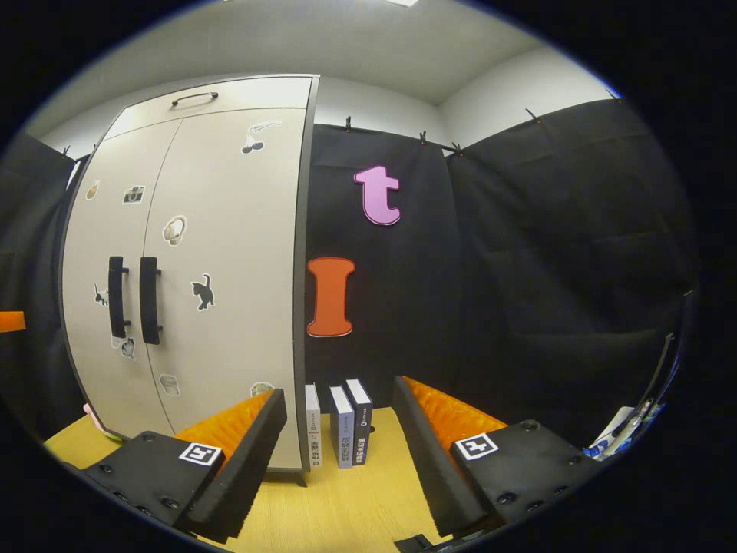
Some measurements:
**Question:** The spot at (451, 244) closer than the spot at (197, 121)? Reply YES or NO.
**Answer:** NO

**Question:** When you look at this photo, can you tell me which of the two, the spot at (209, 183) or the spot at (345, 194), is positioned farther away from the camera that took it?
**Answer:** The spot at (345, 194) is further away.

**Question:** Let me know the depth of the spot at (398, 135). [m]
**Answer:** 0.999m.

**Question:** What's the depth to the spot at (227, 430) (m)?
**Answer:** Around 0.076m.

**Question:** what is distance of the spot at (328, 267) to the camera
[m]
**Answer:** Looks like 0.849m.

